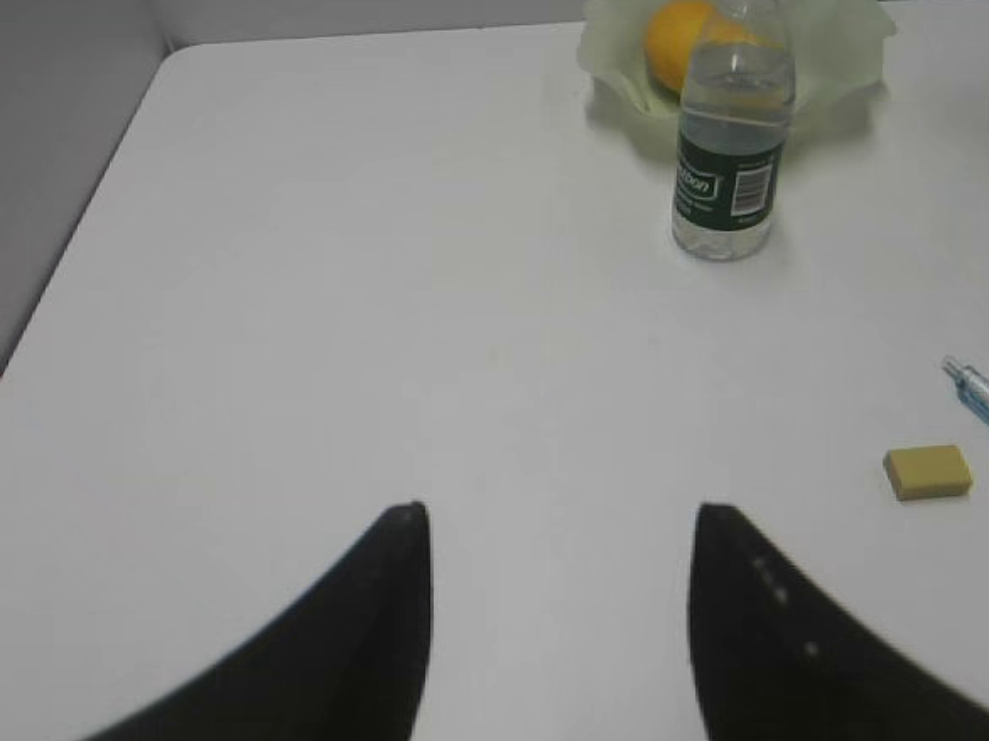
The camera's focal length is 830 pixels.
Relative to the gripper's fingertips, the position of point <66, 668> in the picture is lower.
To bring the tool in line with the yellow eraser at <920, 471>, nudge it right.
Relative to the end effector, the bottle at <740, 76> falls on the right.
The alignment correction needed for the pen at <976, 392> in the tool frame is 211 millimeters right and 95 millimeters down.
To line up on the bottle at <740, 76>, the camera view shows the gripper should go up.
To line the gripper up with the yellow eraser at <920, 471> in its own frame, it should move 170 millimeters right and 116 millimeters down.
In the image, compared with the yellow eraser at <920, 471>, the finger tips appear lower.
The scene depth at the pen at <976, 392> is 414 millimeters.
